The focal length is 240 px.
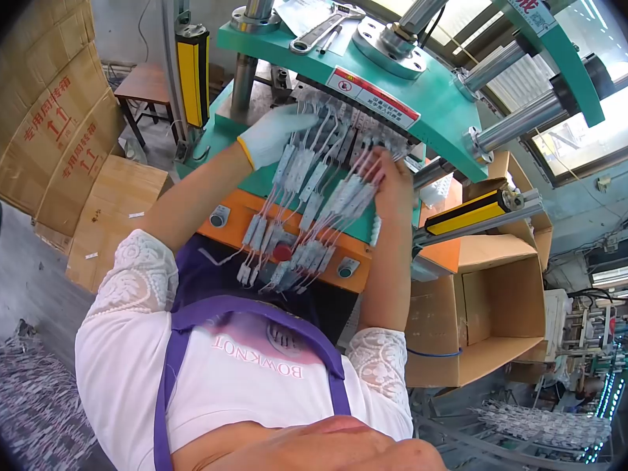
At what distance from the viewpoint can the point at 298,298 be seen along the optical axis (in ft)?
2.18

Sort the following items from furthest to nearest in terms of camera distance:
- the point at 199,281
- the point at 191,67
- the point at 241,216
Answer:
the point at 199,281 > the point at 241,216 > the point at 191,67

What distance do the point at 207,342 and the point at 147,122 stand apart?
4.973 ft

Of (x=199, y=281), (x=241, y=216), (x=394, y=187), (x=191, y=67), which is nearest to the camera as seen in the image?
(x=191, y=67)

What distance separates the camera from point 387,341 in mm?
360

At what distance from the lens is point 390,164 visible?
0.38 meters

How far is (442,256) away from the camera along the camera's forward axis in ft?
2.01

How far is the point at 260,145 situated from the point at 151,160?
1.22 meters

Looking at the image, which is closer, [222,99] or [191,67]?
[191,67]

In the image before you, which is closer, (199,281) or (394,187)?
(394,187)

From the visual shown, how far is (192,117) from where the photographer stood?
333mm

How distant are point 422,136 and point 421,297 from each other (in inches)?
22.48

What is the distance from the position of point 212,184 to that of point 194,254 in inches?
12.24

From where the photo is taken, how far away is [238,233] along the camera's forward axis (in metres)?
0.49

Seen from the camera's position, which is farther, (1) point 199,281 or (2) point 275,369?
(1) point 199,281

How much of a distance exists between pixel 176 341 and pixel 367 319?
12.93 inches

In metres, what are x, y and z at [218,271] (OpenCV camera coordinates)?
(-0.249, 0.093, 0.593)

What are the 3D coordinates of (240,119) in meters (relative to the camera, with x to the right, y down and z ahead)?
(-0.159, -0.249, 0.462)

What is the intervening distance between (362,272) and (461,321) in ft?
3.07

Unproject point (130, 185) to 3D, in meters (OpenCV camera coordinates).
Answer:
(-0.728, -0.202, 0.741)

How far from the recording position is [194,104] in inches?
11.74

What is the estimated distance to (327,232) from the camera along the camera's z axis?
48.8 cm

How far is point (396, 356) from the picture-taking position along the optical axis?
33.4cm
